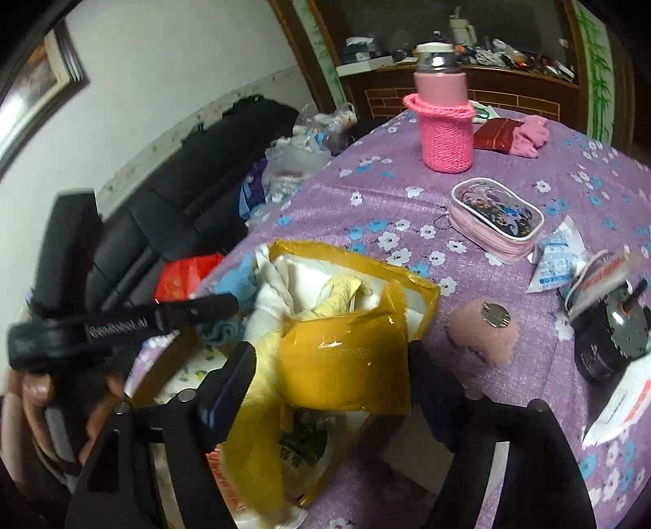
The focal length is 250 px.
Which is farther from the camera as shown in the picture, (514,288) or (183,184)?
(183,184)

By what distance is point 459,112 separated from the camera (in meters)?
0.196

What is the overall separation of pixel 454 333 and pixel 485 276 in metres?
0.061

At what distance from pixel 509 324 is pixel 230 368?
0.185 metres

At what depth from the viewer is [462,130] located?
0.215 m

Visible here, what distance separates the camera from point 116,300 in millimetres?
732

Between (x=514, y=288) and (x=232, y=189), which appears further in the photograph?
(x=232, y=189)

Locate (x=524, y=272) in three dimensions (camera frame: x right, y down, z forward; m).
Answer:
(0.168, -0.006, 0.169)

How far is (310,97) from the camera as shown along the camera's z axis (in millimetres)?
1392

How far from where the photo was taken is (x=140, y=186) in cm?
75.4

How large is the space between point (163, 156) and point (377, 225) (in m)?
1.213

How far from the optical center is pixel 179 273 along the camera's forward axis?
716mm

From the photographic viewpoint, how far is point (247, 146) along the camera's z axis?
3.303 feet

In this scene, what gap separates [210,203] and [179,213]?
0.143 meters

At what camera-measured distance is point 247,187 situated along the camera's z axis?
959 millimetres

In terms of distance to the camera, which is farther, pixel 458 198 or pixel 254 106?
pixel 254 106

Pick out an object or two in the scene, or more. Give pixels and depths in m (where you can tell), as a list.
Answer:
- coin (496,315): 0.159 m
- pink knitted bottle sleeve (445,134): 0.226 m
- black motor (614,337)
- pink clear pouch (494,219)
- yellow packet (346,361)

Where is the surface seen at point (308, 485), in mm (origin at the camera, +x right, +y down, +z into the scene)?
(-14, 136, 123)
